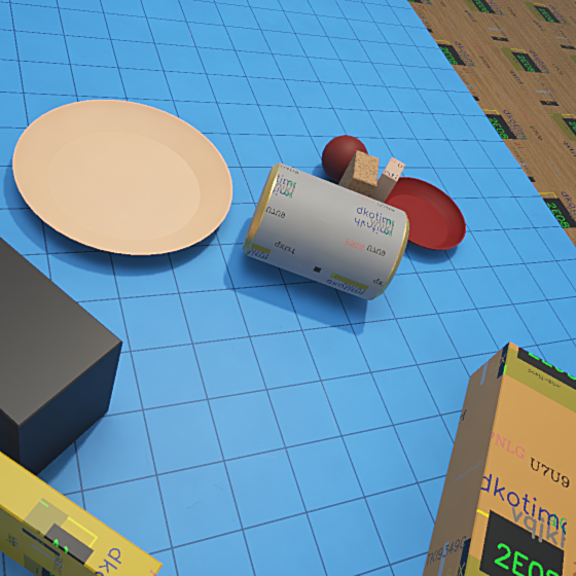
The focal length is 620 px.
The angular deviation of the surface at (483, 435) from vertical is 0°.
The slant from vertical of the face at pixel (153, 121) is 59°.
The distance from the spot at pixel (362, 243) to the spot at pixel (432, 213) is 17.0 cm.
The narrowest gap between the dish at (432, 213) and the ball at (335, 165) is 2.1 cm.
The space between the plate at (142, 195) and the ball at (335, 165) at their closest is 9.3 cm.
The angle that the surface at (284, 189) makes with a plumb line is 74°.
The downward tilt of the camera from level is 49°.
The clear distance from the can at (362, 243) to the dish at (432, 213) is 2.9 cm.
